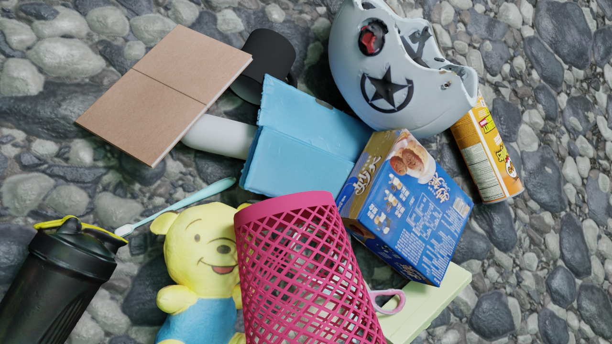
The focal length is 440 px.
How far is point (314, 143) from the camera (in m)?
0.618
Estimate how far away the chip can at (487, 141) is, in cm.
80.5
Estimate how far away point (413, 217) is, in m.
0.630
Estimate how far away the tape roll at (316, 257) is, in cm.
65.5
